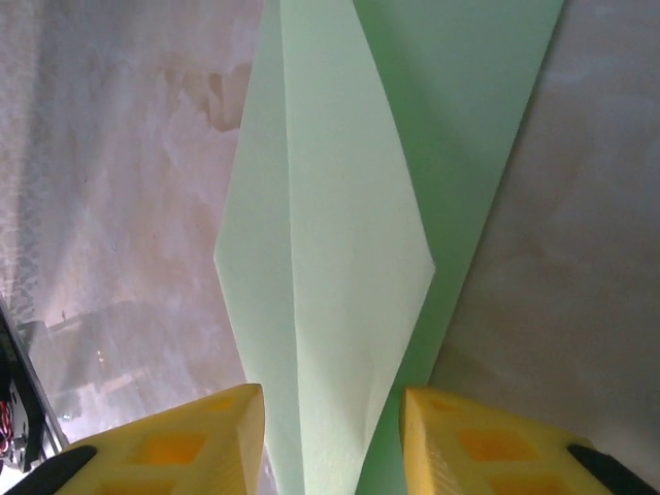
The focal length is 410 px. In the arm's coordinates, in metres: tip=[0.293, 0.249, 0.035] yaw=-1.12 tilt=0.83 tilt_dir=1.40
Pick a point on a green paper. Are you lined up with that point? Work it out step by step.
Green paper: pixel (459, 62)
Going straight down, the gripper lands at: (386, 381)
Error right in the image ≈ 0.021 m
Error up in the image ≈ 0.080 m
Image right, in the arm's axes = (cos(yaw), sin(yaw)) = (cos(-1.12), sin(-1.12)) = (0.436, -0.900)
Image up, in the arm's axes = (-sin(yaw), cos(yaw)) = (0.900, 0.436)
Move = error right × image right + error up × image up = 0.021 × (0.436, -0.900) + 0.080 × (0.900, 0.436) = (0.081, 0.016) m
New position = tip + move = (0.293, 0.249) + (0.081, 0.016) = (0.374, 0.265) m
Distance to move = √(0.081² + 0.016²) = 0.083 m
Lined up (within 0.02 m)? 0.083 ≥ 0.02, so no
